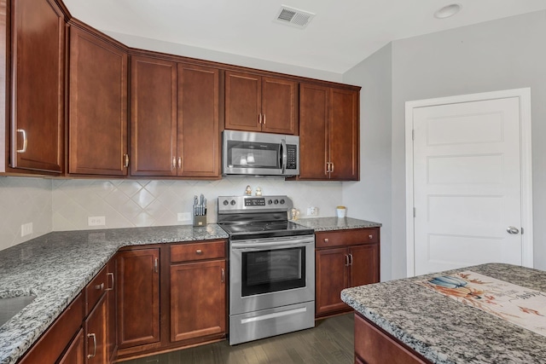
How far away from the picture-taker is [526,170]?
211 cm

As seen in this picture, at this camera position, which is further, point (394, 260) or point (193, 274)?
point (394, 260)

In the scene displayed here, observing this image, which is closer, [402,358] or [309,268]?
[402,358]

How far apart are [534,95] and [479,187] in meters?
0.82

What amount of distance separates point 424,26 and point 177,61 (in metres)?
2.27

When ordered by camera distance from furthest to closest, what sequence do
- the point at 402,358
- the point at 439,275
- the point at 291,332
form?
the point at 291,332
the point at 439,275
the point at 402,358

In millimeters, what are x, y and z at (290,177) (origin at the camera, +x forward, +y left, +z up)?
(2967, -197, 48)

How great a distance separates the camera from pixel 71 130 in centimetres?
183

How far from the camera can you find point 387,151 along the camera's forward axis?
2.74m

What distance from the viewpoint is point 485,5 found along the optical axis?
6.81 feet

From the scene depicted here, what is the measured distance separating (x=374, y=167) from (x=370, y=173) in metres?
0.09

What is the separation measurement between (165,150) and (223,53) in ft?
4.32

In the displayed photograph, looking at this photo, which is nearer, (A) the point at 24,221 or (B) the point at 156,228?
(A) the point at 24,221

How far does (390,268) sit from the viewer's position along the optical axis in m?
2.71

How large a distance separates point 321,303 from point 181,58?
269 centimetres

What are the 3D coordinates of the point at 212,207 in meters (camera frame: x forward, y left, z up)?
(2.80, 0.65, -0.27)

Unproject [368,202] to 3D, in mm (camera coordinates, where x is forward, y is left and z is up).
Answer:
(3021, -1093, -235)

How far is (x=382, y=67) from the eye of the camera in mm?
2783

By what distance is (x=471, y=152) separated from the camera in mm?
2320

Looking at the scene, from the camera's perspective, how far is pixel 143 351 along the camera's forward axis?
207cm

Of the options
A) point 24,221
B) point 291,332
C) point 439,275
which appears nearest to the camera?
point 439,275

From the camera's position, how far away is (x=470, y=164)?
91.5 inches

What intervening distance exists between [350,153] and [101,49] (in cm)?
258
